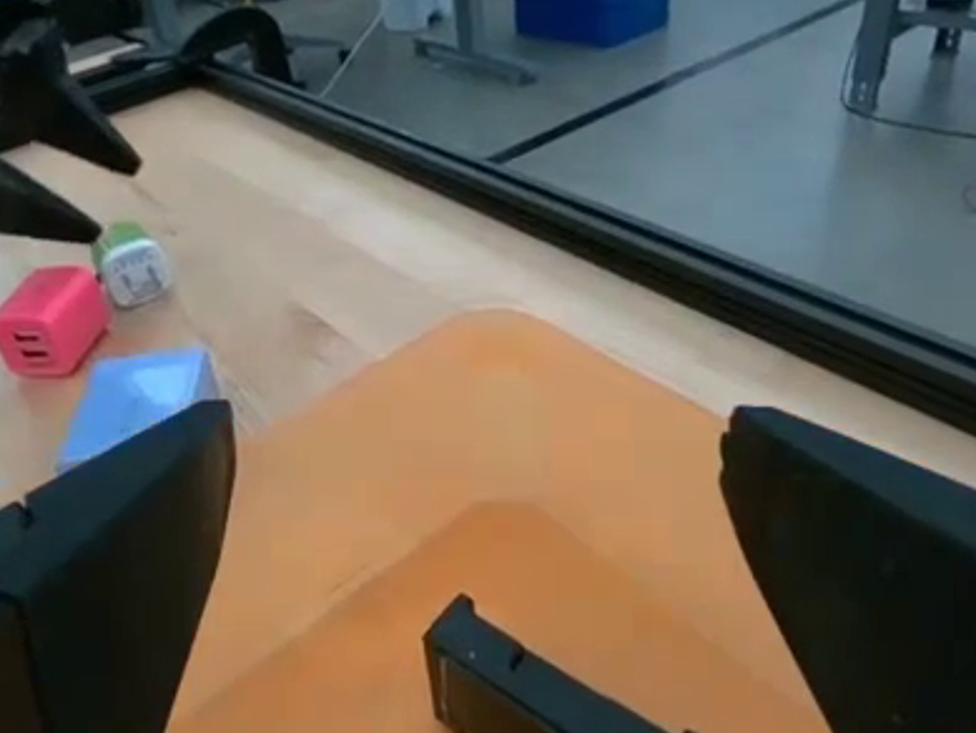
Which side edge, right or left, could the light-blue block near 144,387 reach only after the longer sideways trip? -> right
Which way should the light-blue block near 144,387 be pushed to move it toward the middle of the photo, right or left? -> right
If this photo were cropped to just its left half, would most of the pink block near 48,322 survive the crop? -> yes
